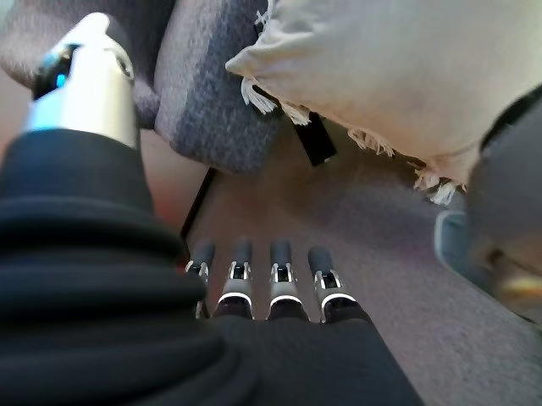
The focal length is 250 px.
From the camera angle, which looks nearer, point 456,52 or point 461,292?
point 456,52

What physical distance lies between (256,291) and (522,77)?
0.710 meters

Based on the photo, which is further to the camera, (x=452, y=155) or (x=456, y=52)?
(x=452, y=155)

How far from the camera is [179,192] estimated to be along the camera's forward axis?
3.996ft

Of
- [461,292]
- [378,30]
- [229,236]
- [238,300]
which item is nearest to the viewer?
[238,300]

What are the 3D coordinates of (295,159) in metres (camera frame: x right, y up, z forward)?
(0.141, 0.142, 0.761)

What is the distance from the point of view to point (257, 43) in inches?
12.73

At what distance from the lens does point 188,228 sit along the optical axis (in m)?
1.285

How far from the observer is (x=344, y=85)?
322 millimetres

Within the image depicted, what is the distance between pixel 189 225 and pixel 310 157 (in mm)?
812

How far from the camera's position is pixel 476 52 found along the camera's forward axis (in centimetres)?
26.9

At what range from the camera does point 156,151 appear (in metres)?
1.091

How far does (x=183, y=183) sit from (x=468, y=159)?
1.053m

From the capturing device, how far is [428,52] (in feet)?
0.894

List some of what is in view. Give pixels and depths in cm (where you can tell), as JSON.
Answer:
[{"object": "cushion", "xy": [406, 76]}, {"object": "dark sofa leg", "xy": [309, 139], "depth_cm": 62.4}]

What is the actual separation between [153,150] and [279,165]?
0.585 m

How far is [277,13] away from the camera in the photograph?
29.3 cm

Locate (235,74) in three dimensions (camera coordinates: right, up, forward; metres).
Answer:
(-0.019, 0.186, 0.356)
